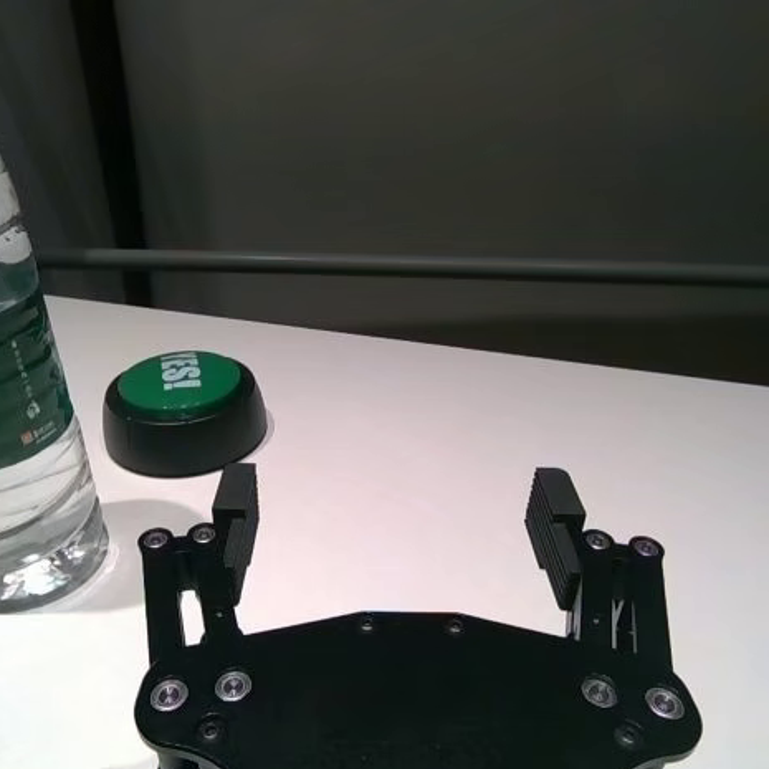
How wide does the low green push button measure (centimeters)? 8.3 centimeters
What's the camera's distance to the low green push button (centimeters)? 32.1 centimeters
